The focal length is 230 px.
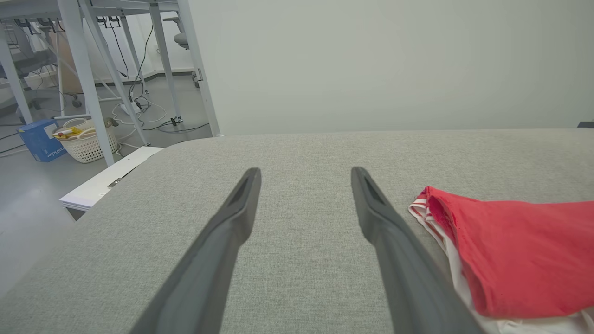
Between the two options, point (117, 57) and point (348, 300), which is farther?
point (117, 57)

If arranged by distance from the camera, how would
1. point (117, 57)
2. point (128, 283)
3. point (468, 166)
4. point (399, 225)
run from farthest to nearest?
1. point (117, 57)
2. point (468, 166)
3. point (128, 283)
4. point (399, 225)

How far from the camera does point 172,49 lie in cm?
262.2

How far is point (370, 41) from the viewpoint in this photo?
577mm

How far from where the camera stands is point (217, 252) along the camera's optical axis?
0.065 metres

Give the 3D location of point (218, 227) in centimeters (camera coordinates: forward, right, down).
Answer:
(7.0, -2.5, 2.1)

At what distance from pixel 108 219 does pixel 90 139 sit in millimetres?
1164

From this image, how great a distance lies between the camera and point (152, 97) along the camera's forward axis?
2.167 metres

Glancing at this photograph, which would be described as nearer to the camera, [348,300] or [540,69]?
[348,300]

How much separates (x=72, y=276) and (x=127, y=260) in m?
0.058

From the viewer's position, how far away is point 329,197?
0.957ft

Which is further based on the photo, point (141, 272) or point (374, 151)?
point (374, 151)

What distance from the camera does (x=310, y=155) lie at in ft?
1.263

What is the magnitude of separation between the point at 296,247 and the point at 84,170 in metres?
1.472

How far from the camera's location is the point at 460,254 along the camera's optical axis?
0.178m

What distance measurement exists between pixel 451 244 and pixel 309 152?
241 millimetres

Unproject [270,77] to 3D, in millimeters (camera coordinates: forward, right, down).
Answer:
(655, -79, -236)

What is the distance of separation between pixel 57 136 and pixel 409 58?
1604mm

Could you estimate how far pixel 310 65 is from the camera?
24.58 inches

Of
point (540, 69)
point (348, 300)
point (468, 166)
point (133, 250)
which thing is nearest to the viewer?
point (348, 300)

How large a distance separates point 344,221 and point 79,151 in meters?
1.502

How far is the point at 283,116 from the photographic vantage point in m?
0.718

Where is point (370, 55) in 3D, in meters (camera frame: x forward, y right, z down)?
(0.597, 0.193, -0.274)
